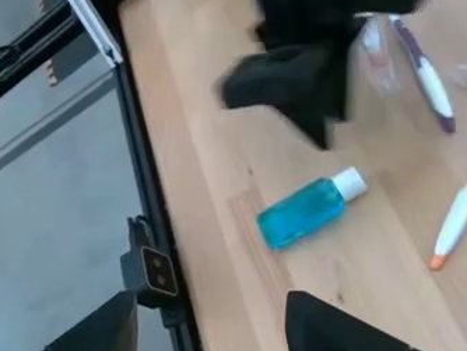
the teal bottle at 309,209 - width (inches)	1.5
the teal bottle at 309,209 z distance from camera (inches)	14.6
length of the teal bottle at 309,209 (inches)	3.6
